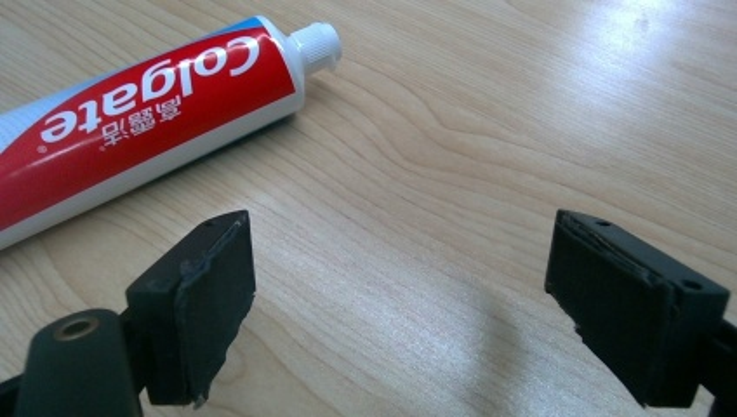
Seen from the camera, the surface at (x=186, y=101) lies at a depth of 123 mm.
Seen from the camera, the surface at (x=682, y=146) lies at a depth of 158 mm.
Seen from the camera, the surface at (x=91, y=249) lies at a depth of 127 mm.
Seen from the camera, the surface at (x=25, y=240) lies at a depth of 128 mm.
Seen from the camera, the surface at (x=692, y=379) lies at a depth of 63 mm.
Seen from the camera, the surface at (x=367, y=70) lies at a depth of 180 mm.
